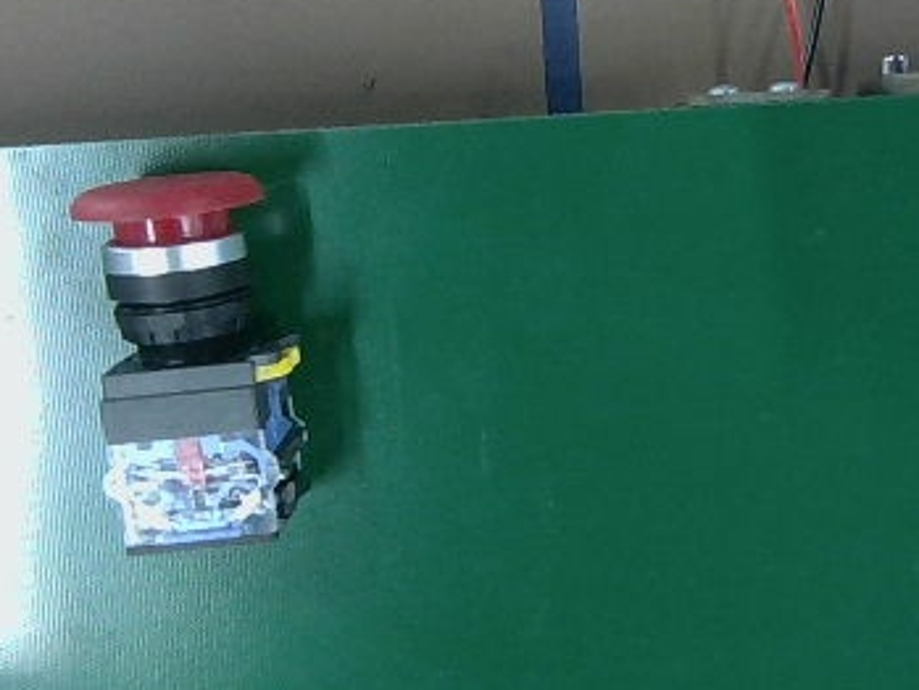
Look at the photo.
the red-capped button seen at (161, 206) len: 4 centimeters
